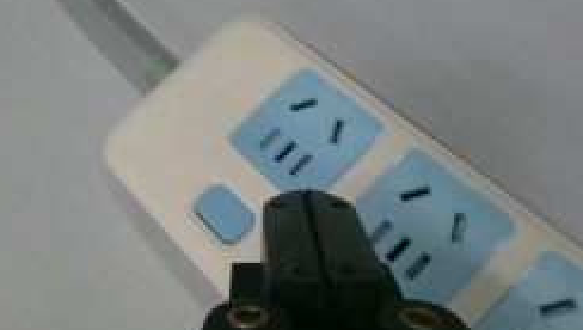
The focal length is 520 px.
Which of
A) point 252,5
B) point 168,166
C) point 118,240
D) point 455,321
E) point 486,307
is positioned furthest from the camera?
point 252,5

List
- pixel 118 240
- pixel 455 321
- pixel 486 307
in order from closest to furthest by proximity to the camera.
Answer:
pixel 455 321 < pixel 486 307 < pixel 118 240

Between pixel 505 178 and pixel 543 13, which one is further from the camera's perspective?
pixel 543 13

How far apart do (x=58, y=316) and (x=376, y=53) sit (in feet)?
0.478

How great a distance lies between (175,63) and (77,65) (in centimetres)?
4.5

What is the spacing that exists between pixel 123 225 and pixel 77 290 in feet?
0.089

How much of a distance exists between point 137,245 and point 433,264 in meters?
0.100

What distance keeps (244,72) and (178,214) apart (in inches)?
1.92

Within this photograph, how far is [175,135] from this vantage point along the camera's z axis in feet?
0.520

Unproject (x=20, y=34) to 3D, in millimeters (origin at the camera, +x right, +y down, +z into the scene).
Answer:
(-123, -59, 228)

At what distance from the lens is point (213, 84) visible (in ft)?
0.536

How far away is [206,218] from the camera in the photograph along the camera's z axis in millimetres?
146

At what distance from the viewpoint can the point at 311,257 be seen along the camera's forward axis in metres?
0.082

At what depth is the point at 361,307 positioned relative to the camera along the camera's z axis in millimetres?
76

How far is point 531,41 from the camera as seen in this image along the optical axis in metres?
0.184

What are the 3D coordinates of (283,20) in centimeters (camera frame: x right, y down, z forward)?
(-0.4, -5.6, 20.5)

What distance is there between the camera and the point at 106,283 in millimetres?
173

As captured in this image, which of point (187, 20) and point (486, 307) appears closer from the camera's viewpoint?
point (486, 307)

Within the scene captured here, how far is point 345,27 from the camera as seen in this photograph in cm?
19.9

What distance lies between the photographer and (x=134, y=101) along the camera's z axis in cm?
20.2

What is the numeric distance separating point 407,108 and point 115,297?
0.388ft

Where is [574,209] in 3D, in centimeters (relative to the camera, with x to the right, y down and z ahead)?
(8.3, 1.3, 15.9)

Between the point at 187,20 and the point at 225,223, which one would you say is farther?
the point at 187,20
